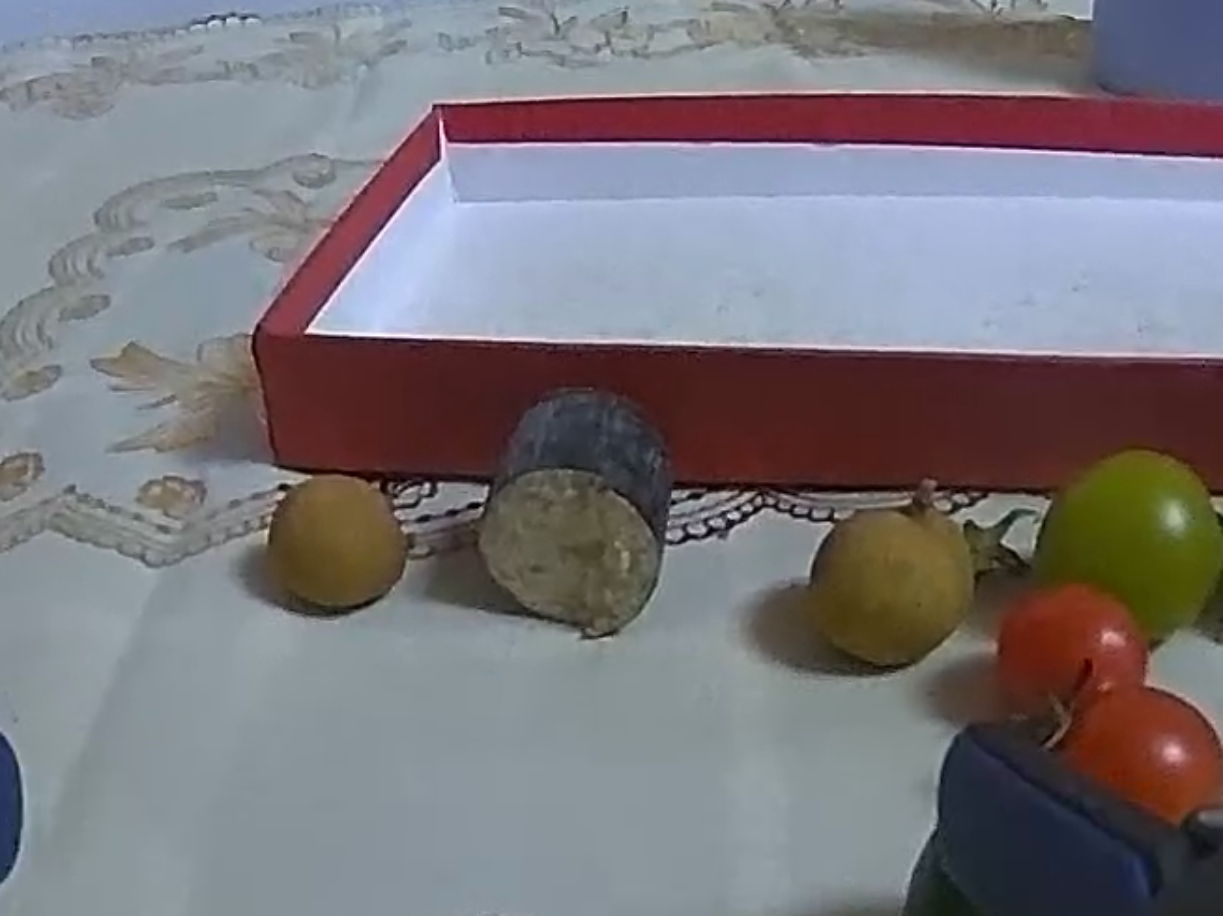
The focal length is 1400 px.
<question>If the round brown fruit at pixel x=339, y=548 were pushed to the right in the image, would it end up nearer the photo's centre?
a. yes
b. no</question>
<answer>a.</answer>
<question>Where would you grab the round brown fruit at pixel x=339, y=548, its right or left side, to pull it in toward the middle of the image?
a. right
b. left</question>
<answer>a.</answer>
